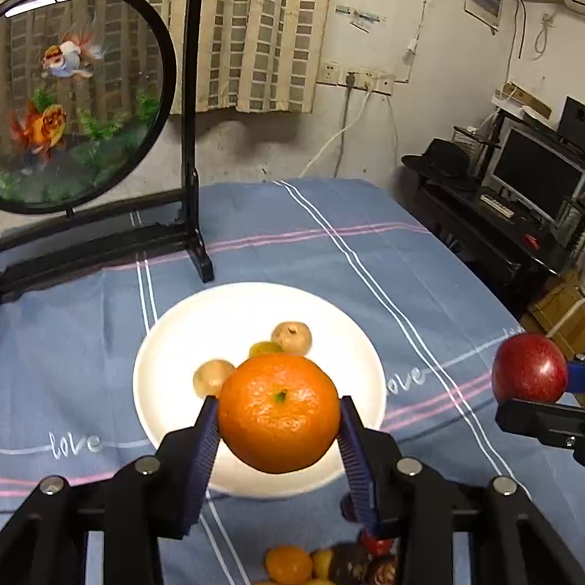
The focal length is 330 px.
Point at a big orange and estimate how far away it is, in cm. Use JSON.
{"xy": [278, 405], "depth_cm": 9.8}
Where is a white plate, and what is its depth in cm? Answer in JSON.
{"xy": [218, 323], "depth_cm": 38.5}
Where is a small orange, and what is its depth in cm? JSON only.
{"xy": [287, 564], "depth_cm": 20.6}
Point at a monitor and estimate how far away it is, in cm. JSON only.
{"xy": [542, 177], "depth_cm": 95.5}
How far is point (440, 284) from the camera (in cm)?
48.4
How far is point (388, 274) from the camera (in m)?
0.484
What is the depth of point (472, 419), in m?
0.332
